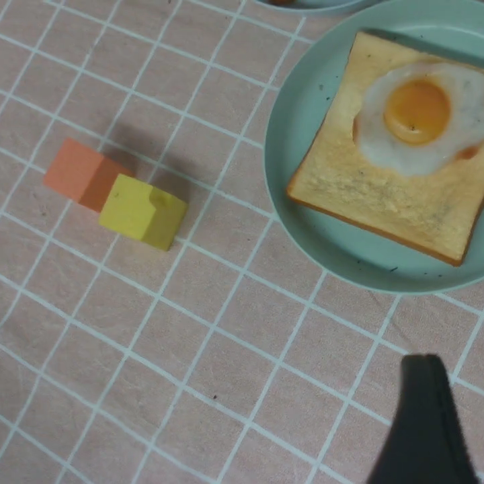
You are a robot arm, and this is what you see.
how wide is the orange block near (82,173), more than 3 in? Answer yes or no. no
